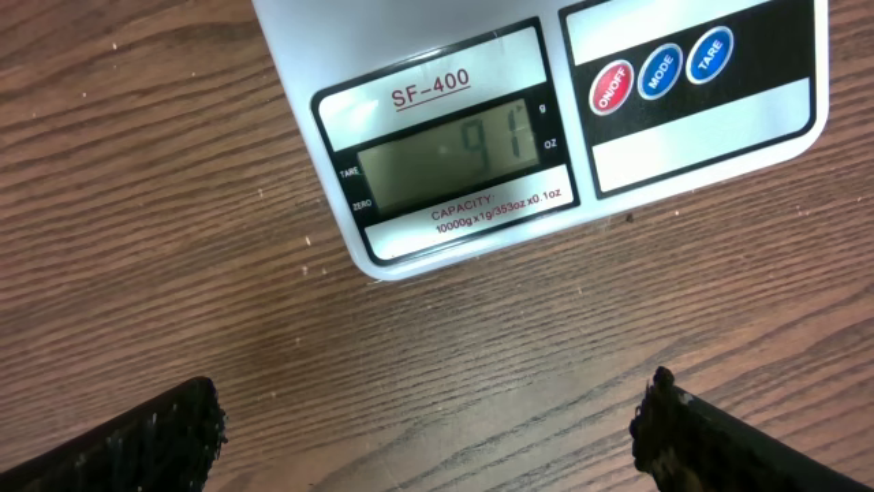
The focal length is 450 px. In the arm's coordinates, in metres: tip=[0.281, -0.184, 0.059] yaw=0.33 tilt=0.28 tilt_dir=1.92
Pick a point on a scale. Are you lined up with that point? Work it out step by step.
Scale: pixel (508, 118)
Going straight down, the gripper lands at: (437, 306)
Error right in the picture ≈ 0.020 m
Error up in the picture ≈ 0.064 m
Picture right, in the arm's axes = (cos(yaw), sin(yaw)) = (cos(0.33), sin(0.33)) = (0.946, 0.324)
Picture up, in the arm's axes = (-sin(yaw), cos(yaw)) = (-0.324, 0.946)
Move = error right × picture right + error up × picture up = 0.020 × (0.946, 0.324) + 0.064 × (-0.324, 0.946) = (-0.002, 0.067) m
Goal = tip + move = (0.281, -0.184) + (-0.002, 0.067) = (0.279, -0.117) m
Length of the move = √((-0.002)² + 0.067²) = 0.067 m
Lined up (within 0.02 m)? 0.067 ≥ 0.02, so no
